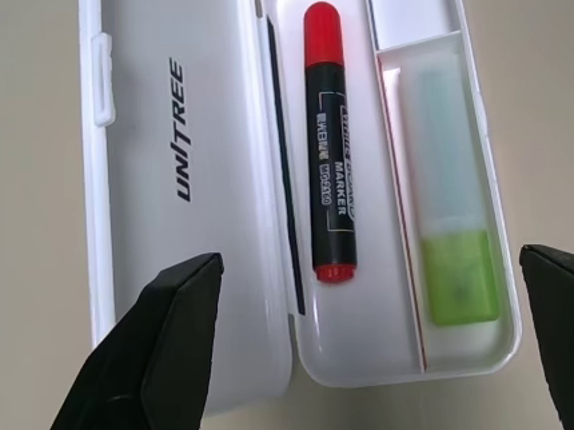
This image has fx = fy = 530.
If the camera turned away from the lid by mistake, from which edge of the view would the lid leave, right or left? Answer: left
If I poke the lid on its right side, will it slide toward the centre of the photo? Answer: no
